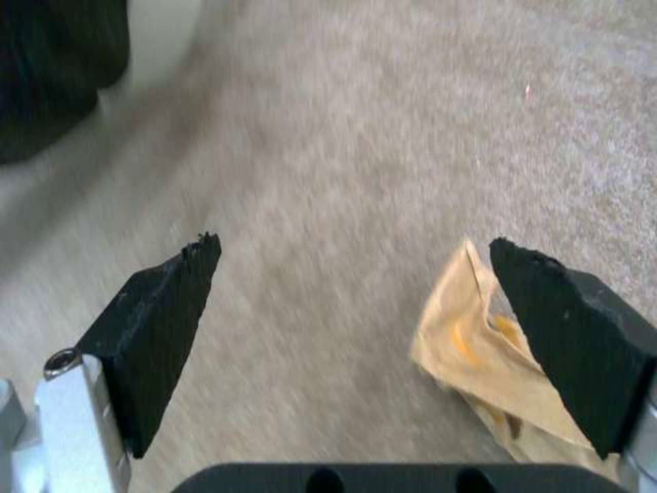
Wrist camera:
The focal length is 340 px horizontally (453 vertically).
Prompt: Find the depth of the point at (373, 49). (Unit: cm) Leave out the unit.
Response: 46.6

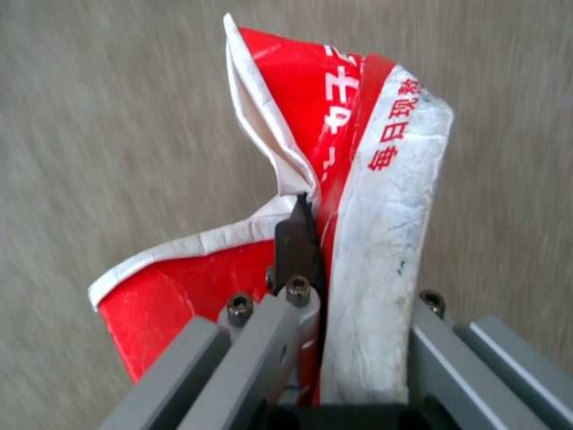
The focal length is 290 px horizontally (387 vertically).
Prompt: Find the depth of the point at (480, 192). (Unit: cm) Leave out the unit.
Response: 20.8

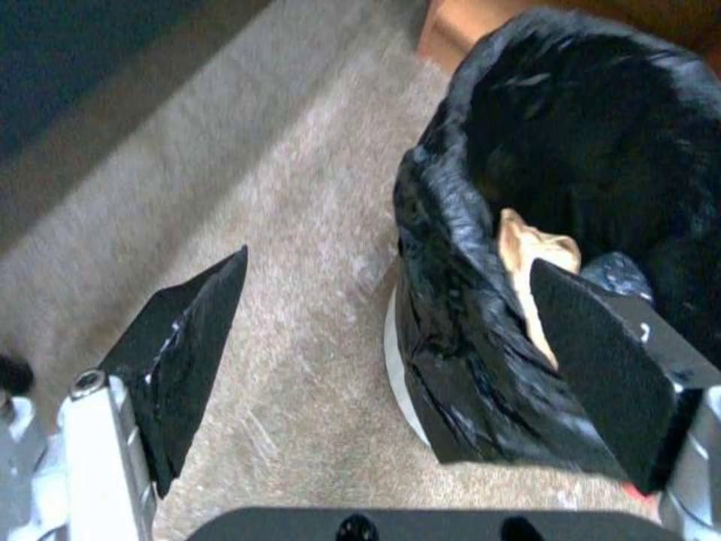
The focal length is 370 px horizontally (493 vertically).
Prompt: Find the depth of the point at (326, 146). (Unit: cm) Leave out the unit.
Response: 55.7

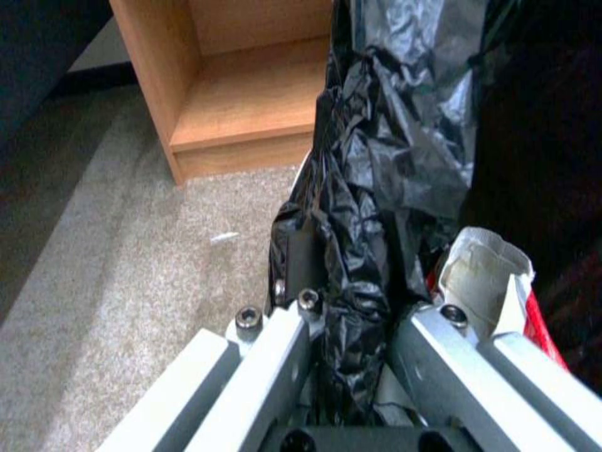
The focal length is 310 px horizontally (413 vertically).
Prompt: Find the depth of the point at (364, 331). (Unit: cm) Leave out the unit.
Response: 8.6

